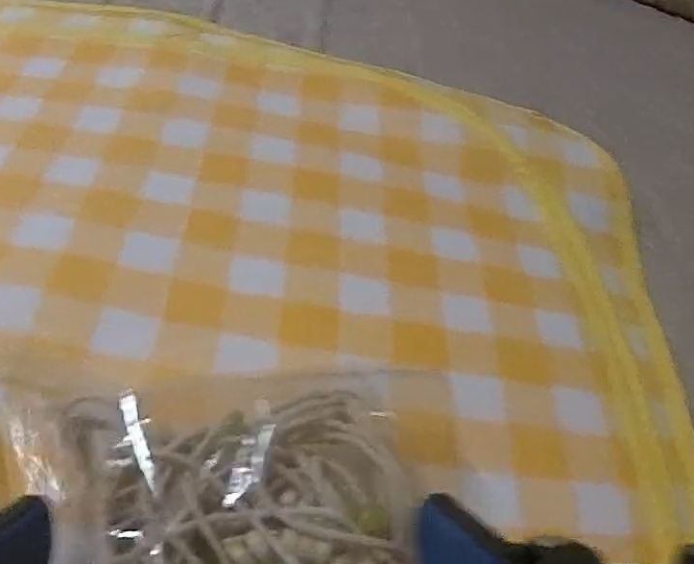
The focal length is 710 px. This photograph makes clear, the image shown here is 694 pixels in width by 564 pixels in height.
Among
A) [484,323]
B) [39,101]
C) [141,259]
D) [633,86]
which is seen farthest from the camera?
[633,86]

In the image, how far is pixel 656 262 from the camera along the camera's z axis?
322 millimetres

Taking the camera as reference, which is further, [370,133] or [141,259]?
[370,133]

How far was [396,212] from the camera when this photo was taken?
0.294m

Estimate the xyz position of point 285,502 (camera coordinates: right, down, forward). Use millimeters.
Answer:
(-13, 49, 155)

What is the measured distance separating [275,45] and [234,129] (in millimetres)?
93

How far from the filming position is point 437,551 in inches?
4.63

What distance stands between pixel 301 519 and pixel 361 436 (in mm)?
24

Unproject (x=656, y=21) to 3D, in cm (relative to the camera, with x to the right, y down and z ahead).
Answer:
(32.0, -26.4, 64.5)

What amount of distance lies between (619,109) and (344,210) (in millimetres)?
257

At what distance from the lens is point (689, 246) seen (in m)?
0.341

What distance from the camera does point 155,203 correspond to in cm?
26.2

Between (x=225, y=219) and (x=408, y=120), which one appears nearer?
(x=225, y=219)

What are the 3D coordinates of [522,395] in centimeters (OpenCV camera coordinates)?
(6.1, 3.8, 23.9)

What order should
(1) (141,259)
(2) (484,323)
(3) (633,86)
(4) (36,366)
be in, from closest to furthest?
1. (4) (36,366)
2. (1) (141,259)
3. (2) (484,323)
4. (3) (633,86)

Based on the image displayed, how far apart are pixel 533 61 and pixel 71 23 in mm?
297

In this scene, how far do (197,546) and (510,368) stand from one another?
0.454 feet

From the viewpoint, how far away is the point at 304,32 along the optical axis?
0.407 m

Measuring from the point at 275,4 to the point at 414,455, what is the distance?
32.6 cm

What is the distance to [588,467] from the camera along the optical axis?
8.75 inches

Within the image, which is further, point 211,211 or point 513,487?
point 211,211

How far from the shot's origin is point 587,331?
0.891 ft

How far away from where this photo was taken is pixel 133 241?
9.60 inches
